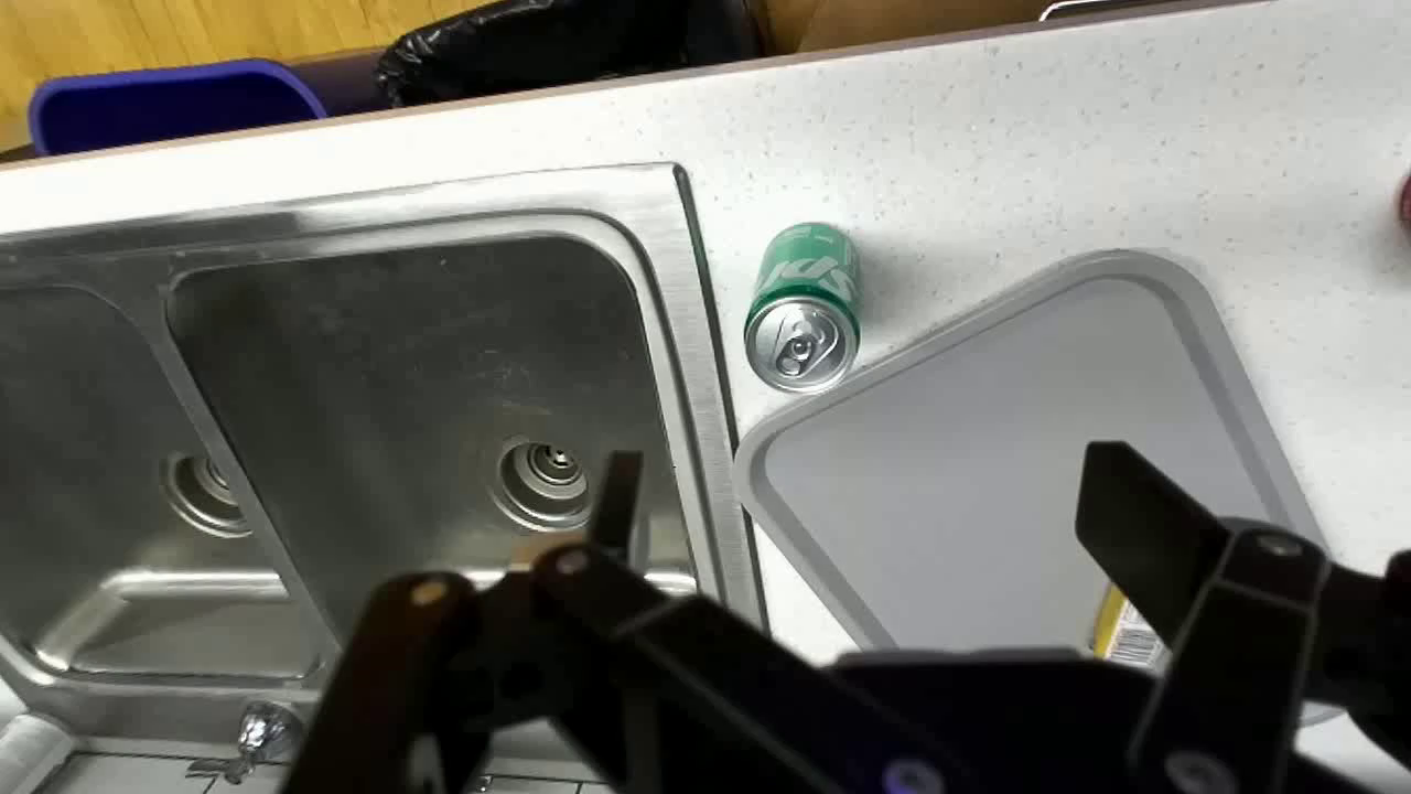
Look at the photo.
**Question:** Does a 9 cm opening suffice to grasp the can at (800, 321) across its width?
**Answer:** Yes.

**Question:** So how far away from us is the can at (800, 321) in this picture? Report lengths in cm.
**Answer:** 38.5

